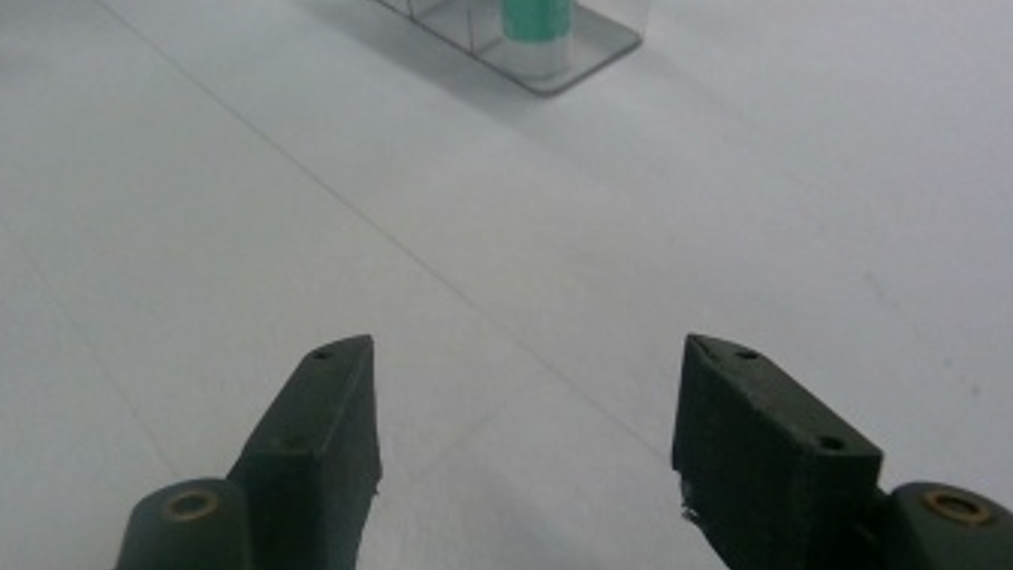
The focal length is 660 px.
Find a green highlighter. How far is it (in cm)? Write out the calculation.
Location: (538, 49)
Edge pixels: (504, 33), (568, 33)
Size in the image = 568 − 504 = 64 px
True size ≈ 2.4 cm
Distance from the camera = focal length × true size / size in the image = 660 × 2.4 / 64 = 24.8 cm
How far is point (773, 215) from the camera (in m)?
0.205
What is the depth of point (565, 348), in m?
0.183
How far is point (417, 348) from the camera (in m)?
0.187
